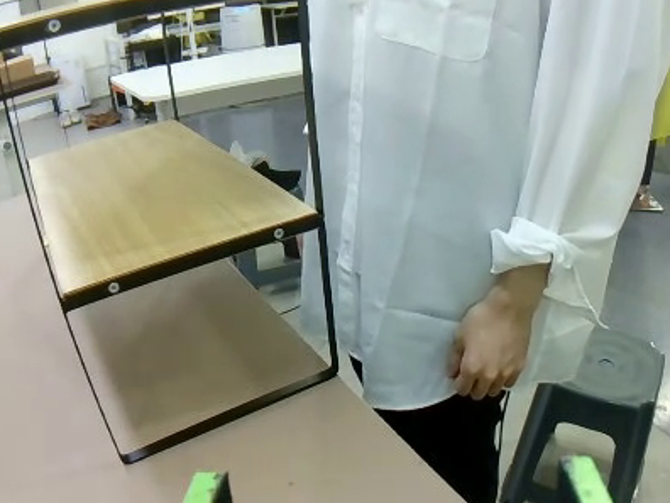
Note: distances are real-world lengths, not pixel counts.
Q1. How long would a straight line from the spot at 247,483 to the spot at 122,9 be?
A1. About 34.8 centimeters

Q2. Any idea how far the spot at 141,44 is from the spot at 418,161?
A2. About 521.1 centimeters

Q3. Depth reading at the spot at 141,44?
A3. About 514.1 centimeters

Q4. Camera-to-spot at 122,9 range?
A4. About 33.9 centimeters

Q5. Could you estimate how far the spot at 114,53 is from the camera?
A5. About 562.6 centimeters

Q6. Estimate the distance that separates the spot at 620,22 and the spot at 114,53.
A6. About 599.1 centimeters

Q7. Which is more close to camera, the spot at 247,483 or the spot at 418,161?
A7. The spot at 247,483

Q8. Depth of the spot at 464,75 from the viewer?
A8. About 56.1 centimeters

